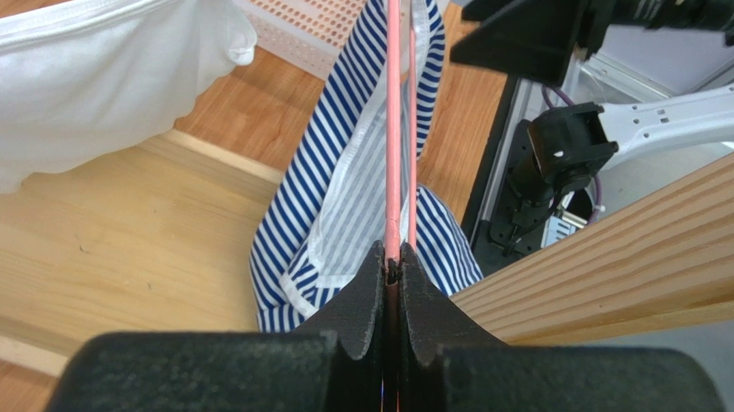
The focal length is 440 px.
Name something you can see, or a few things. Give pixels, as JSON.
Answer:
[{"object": "hanger wire", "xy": [394, 103]}]

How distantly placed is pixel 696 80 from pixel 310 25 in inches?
23.96

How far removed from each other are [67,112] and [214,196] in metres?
0.229

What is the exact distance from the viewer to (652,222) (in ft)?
0.494

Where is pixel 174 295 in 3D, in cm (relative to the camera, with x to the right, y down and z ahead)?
(-18.7, 8.8, 44.4)

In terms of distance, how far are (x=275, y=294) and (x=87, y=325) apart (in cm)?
18.1

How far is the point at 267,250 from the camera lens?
0.398m

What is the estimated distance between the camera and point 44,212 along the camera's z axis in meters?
0.447

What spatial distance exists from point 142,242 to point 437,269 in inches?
11.73

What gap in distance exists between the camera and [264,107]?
0.547 metres

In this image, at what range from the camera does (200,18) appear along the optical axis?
0.257 m

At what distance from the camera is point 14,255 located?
1.406ft

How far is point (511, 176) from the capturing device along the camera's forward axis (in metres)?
0.563

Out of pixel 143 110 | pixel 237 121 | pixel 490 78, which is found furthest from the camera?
pixel 490 78

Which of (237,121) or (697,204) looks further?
(237,121)

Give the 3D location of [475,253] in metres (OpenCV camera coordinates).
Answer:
(0.132, 0.058, 0.529)

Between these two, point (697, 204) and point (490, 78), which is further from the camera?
point (490, 78)

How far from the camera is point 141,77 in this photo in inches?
10.84
